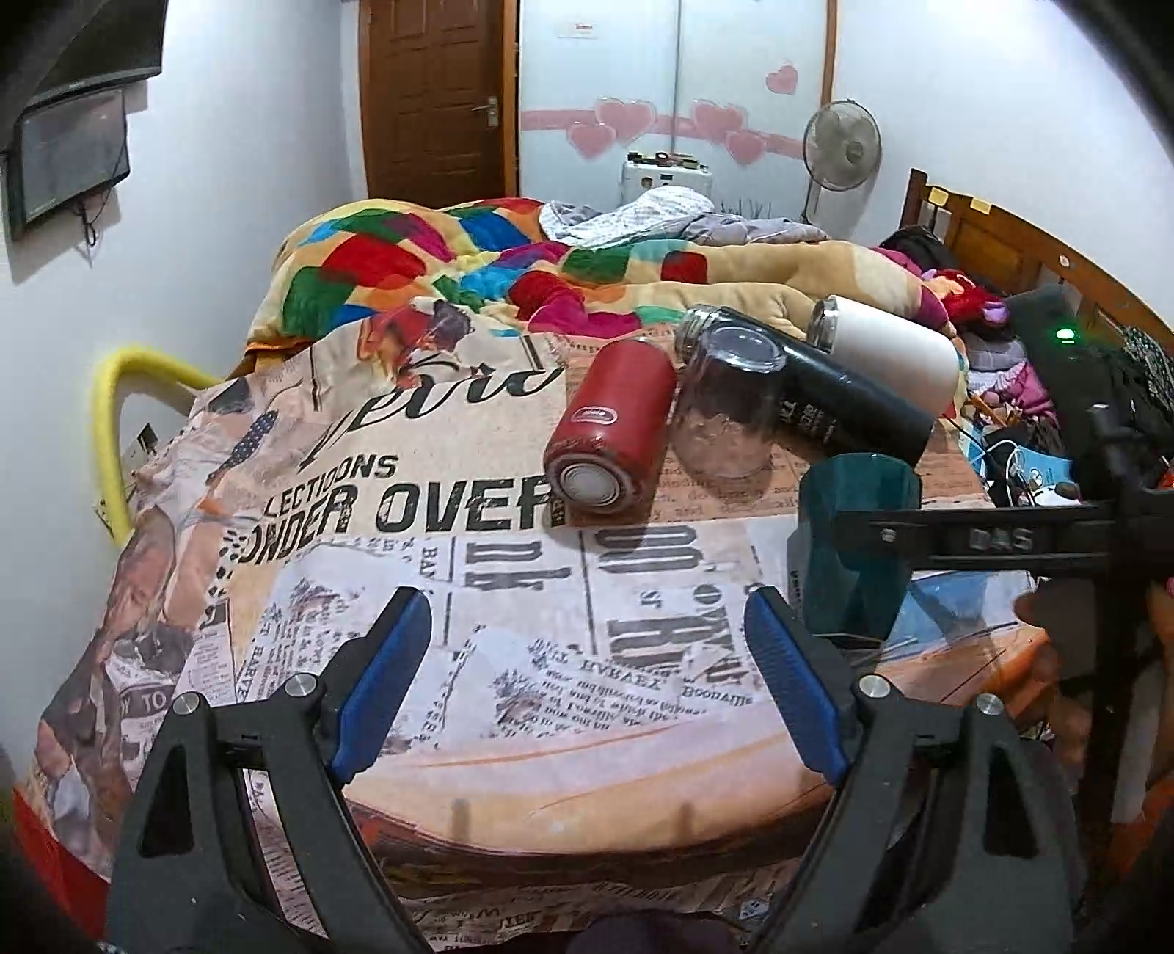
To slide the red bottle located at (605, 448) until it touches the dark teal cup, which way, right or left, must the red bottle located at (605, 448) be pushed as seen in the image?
Right.
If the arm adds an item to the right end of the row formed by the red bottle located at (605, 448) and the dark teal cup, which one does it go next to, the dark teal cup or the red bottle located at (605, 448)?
The dark teal cup.
